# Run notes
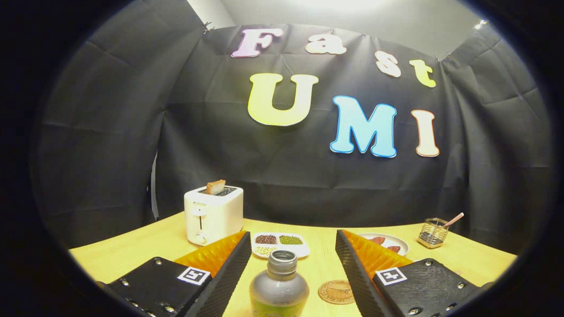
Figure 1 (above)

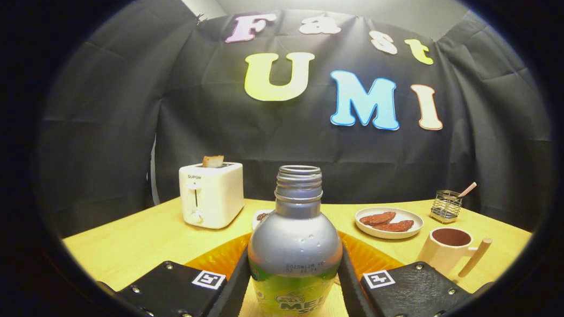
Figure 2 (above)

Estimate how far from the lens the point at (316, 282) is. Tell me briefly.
8.2 centimeters.
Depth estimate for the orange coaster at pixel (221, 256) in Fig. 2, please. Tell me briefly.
9.6 centimeters or so.
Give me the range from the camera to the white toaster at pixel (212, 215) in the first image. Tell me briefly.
It's roughly 37.6 centimeters from the lens.
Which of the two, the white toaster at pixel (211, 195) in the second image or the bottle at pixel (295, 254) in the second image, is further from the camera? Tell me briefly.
The white toaster is further away.
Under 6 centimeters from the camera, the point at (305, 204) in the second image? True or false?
False.
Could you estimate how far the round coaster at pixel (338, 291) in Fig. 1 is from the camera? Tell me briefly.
20.7 centimeters, roughly.
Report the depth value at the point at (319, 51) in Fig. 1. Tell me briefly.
79.9 centimeters from the camera.
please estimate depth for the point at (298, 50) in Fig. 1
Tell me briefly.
Around 80.4 centimeters.
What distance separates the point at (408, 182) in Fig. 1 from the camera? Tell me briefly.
68.6 centimeters.
